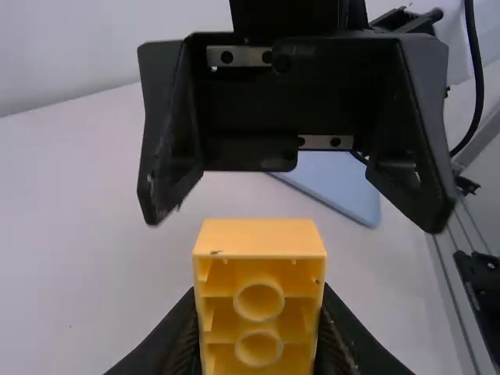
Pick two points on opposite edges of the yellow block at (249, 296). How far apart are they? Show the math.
Real span: about 3.2 cm
Edge pixels: (194, 296), (323, 296)
Span in the image = 323 - 194 = 129 px
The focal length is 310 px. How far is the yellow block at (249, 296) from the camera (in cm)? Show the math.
Distance = focal length * real span / span in the image = 310 * 3.2 / 129 = 7.7 cm
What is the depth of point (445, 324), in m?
0.42
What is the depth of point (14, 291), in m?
0.25
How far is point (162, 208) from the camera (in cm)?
9.4
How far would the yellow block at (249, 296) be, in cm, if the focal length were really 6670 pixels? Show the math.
Distance = focal length * real span / span in the image = 6670 * 3.2 / 129 = 165.5 cm
